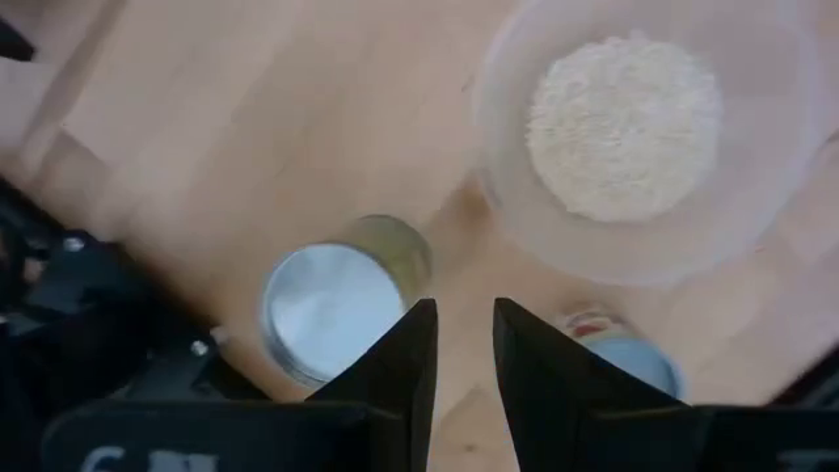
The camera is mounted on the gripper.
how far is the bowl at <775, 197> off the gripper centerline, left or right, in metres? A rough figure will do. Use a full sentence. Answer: The horizontal offset in the image from the tool tip to the bowl at <775, 197> is 0.19 metres right.
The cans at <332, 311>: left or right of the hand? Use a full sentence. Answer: The cans at <332, 311> is positioned to the gripper's left.
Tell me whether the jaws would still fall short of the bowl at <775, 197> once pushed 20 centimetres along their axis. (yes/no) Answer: no
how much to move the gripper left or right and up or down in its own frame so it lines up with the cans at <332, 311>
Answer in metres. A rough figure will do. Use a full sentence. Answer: Aligning the claw with the cans at <332, 311> in the tool frame takes 0.05 metres left and 0.03 metres down.
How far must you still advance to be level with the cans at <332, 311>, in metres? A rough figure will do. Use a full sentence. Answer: The gripper's remaining advance to be level with the cans at <332, 311> is 0.06 metres.
